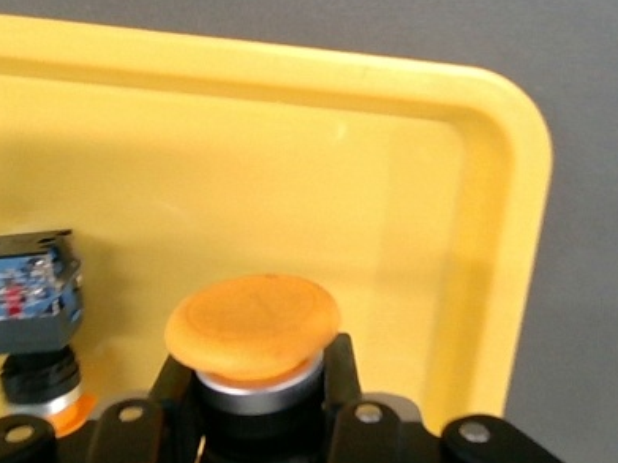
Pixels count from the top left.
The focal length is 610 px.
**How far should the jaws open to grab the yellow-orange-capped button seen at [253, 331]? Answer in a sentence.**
In reality, the yellow-orange-capped button seen at [253, 331] is 0.039 meters wide.

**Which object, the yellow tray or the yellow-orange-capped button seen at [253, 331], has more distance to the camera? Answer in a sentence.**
Of the two, the yellow tray and the yellow-orange-capped button seen at [253, 331], the farther is the yellow tray.

